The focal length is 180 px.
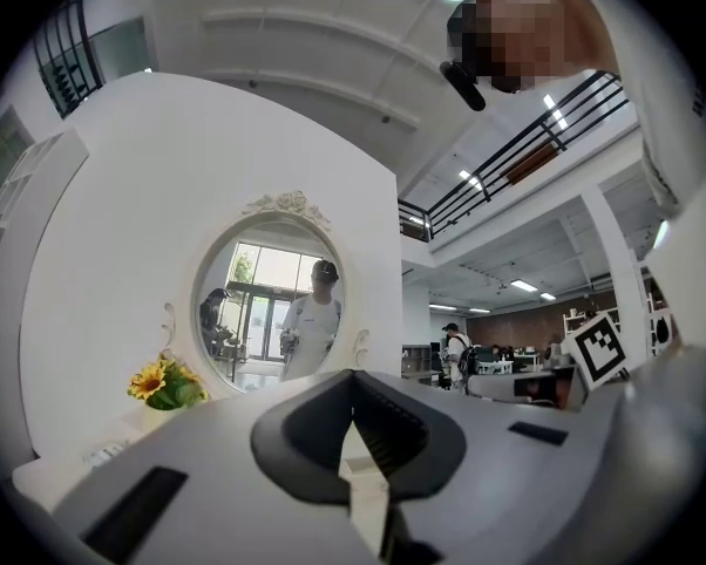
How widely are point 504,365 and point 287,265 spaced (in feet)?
18.120

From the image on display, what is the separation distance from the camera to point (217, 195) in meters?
0.489

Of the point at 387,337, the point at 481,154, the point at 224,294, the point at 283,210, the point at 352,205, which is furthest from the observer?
the point at 481,154

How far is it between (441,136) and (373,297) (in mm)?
4391

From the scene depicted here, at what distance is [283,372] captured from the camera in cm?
46.7

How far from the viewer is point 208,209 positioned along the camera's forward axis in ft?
1.525

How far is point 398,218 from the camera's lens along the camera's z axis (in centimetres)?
81.2

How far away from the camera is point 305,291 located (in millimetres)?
564

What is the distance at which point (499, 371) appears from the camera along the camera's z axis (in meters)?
3.571

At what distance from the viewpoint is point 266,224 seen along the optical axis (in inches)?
22.07

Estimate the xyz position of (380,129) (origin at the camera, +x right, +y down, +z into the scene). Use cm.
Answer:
(68.1, -371.8, 349.9)

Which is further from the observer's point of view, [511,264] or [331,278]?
[511,264]

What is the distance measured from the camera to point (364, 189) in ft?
2.526

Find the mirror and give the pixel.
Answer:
(279,298)

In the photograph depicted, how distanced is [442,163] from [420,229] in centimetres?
248.9

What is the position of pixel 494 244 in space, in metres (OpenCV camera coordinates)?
(1.886, -0.516, 1.984)

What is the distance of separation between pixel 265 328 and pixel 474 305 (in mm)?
6534

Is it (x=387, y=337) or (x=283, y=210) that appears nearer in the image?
(x=283, y=210)
